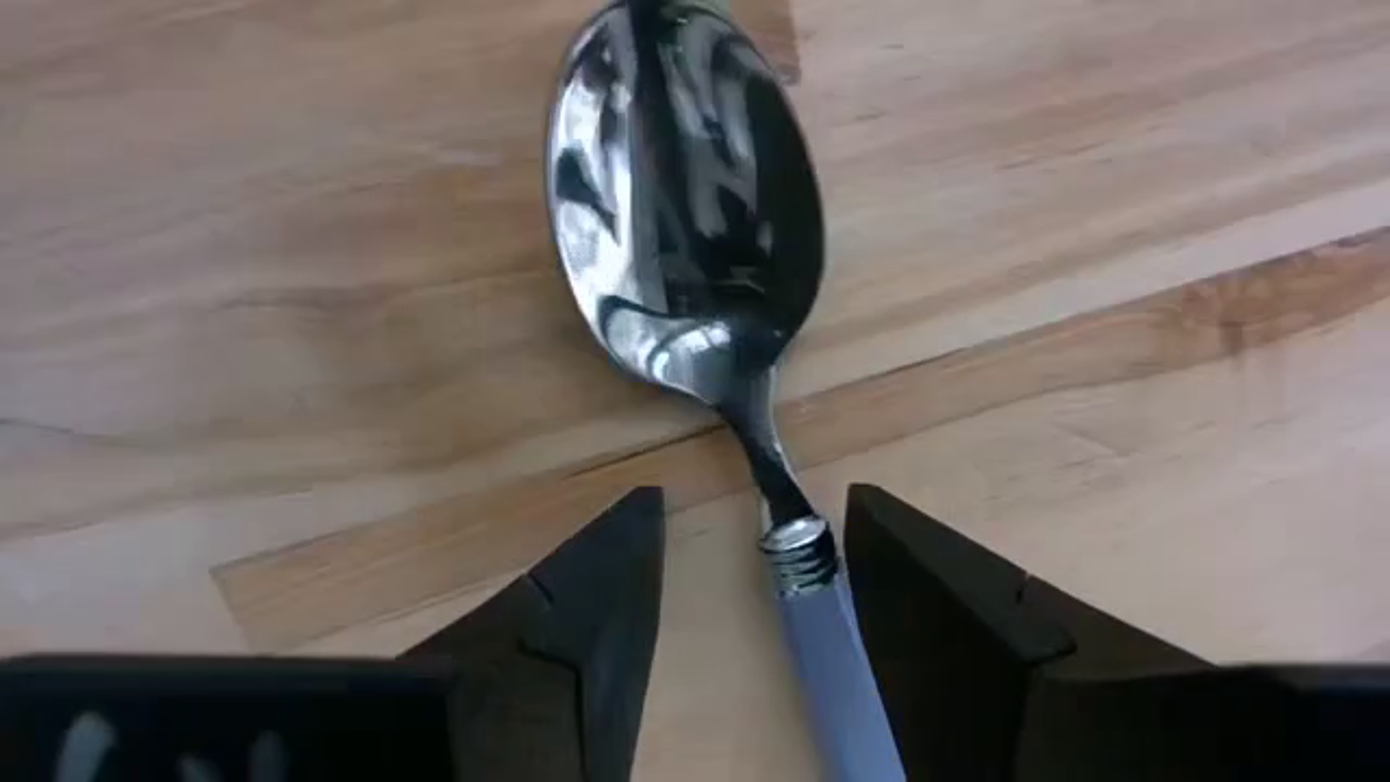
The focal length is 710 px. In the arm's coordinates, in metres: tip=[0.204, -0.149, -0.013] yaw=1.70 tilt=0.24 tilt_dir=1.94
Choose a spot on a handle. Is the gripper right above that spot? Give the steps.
Handle: at (837, 674)
Going straight down, the gripper lands at: (764, 519)
Gap right in the image: about 0.010 m
Gap up in the image: about -0.023 m
Image right, in the arm's axes = (cos(yaw), sin(yaw)) = (cos(1.70), sin(1.70)) = (-0.129, 0.992)
Image up, in the arm's axes = (-sin(yaw), cos(yaw)) = (-0.992, -0.129)
Move = gap right * image right + gap up * image up = 0.010 * (-0.129, 0.992) + (-0.023) * (-0.992, -0.129) = (0.022, 0.013) m
Goal = tip + move = (0.204, -0.149) + (0.022, 0.013) = (0.226, -0.136) m
Distance to move = sqrt(0.022^2 + 0.013^2) = 0.026 m
Lined up (within 0.02 m)? 0.026 >= 0.02, so no
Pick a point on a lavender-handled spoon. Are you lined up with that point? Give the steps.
Lavender-handled spoon: at (691, 207)
Going straight down, the gripper lands at: (764, 519)
Gap right in the image: about -0.013 m
Gap up in the image: about 0.047 m
Image right, in the arm's axes = (cos(yaw), sin(yaw)) = (cos(1.70), sin(1.70)) = (-0.129, 0.992)
Image up, in the arm's axes = (-sin(yaw), cos(yaw)) = (-0.992, -0.129)
Move = gap right * image right + gap up * image up = -0.013 * (-0.129, 0.992) + 0.047 * (-0.992, -0.129) = (-0.045, -0.019) m
Goal = tip + move = (0.204, -0.149) + (-0.045, -0.019) = (0.159, -0.168) m
Distance to move = sqrt((-0.045)^2 + (-0.019)^2) = 0.049 m
Lined up (within 0.02 m)? 0.049 >= 0.02, so no
